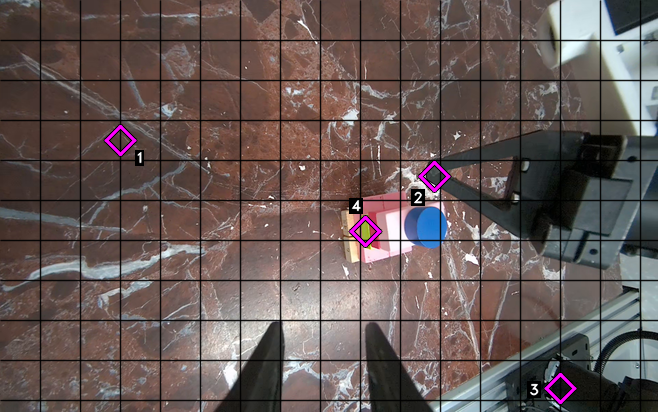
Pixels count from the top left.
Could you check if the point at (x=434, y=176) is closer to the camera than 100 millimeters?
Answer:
no
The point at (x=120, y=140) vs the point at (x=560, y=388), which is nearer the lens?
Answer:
the point at (x=120, y=140)
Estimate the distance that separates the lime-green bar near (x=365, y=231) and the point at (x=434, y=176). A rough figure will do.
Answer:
76 millimeters
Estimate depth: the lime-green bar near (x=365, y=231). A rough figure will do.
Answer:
221 millimeters
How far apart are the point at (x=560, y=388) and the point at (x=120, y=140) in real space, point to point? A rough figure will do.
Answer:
606 millimeters
